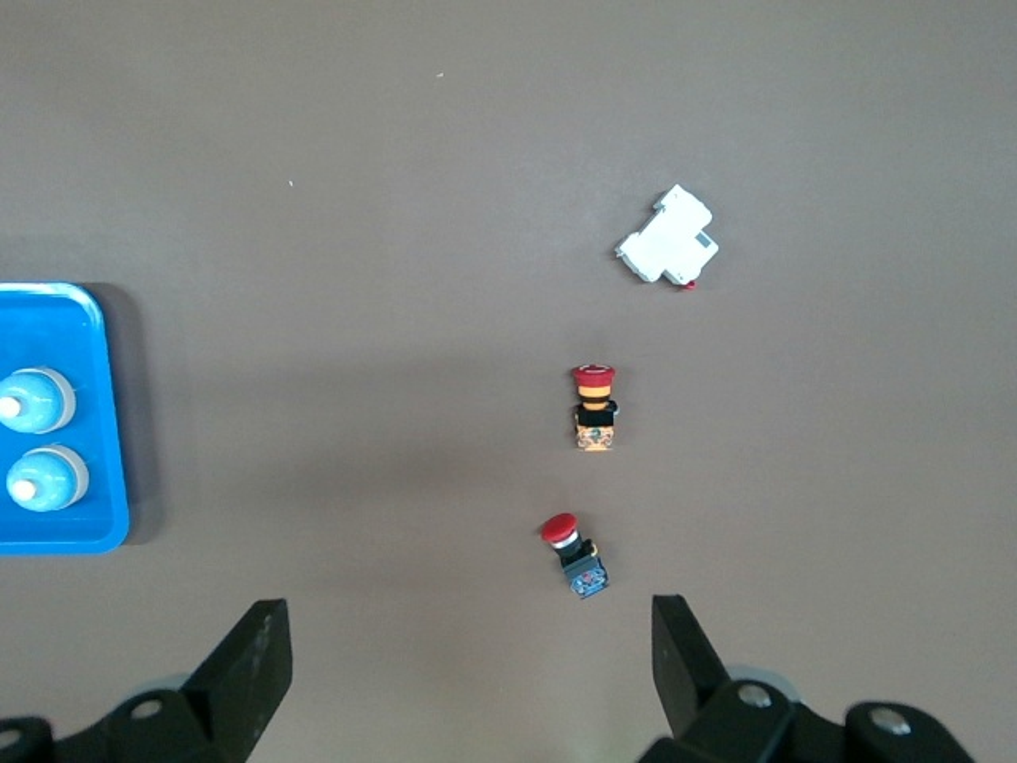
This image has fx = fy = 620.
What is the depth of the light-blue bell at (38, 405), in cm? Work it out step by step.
Physical span ≈ 6.1 cm
Endpoints: (38, 367), (38, 433)
Apparent span = 433 - 367 = 66 px
Distance = focal length · physical span / apparent span = 620 · 6.1 / 66 = 57.3 cm
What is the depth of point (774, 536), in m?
0.614
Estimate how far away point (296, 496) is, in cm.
61.7
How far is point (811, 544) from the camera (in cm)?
61.5
